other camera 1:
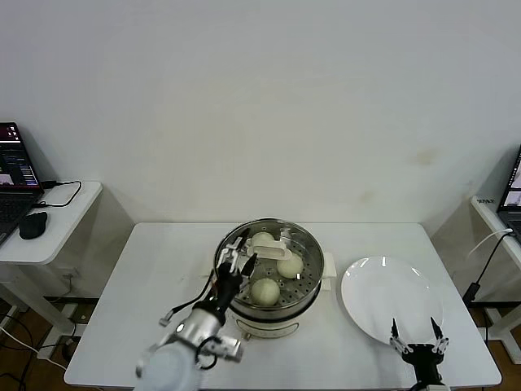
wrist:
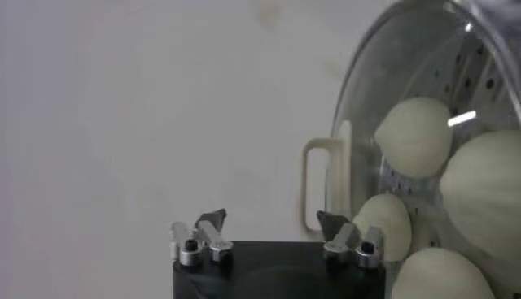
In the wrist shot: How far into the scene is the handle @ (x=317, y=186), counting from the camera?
About 22.4 inches.
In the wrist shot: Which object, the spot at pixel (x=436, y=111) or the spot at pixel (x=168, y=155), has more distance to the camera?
The spot at pixel (x=168, y=155).
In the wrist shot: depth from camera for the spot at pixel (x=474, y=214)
About 6.3 inches.
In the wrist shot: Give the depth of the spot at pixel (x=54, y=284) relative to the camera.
About 20.2 inches.
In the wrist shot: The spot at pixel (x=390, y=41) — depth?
About 10.6 inches.
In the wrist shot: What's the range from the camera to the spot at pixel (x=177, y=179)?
About 22.7 inches.
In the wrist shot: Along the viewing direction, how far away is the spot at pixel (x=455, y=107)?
About 9.6 inches.
